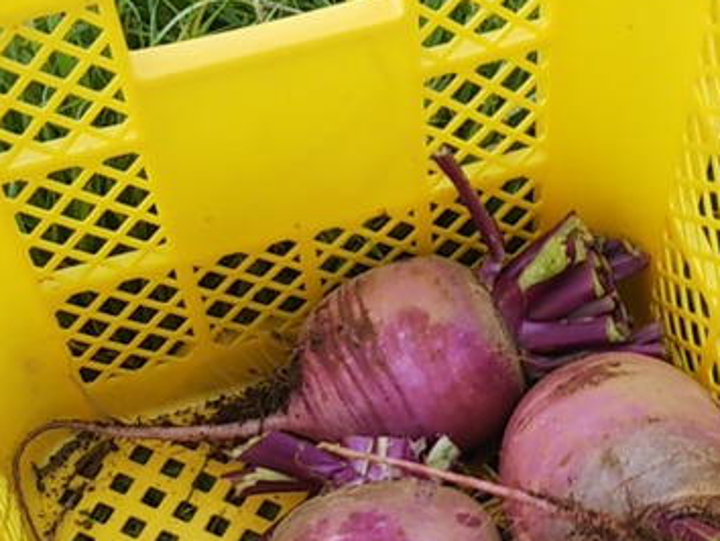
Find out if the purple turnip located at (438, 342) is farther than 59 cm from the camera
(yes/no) yes
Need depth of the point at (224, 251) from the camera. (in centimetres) 83.1
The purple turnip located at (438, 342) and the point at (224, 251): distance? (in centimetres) 9.7
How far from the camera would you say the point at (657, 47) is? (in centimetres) 80.3
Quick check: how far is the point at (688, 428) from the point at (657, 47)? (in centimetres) 15.4
